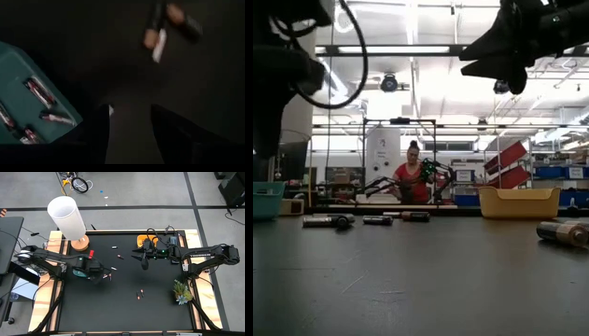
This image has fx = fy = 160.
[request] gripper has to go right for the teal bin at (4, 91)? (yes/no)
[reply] no
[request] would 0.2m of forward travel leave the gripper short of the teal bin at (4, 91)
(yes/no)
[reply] no
